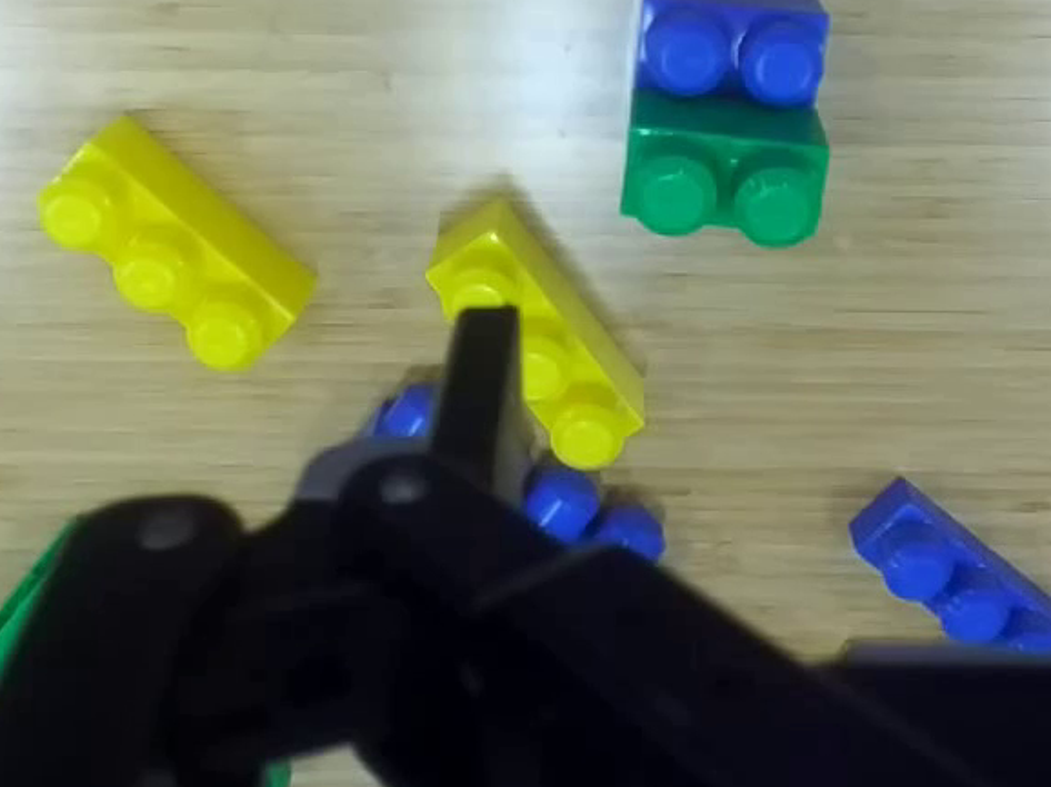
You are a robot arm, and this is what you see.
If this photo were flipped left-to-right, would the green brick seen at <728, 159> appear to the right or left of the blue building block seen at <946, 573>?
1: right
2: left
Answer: 1
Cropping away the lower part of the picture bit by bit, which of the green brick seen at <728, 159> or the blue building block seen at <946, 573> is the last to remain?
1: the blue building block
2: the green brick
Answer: 2
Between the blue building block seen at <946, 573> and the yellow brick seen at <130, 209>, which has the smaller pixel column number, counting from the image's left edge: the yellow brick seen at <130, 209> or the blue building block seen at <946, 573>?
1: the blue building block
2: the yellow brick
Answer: 2
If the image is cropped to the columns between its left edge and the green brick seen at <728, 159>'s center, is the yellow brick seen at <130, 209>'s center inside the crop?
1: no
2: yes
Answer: 2
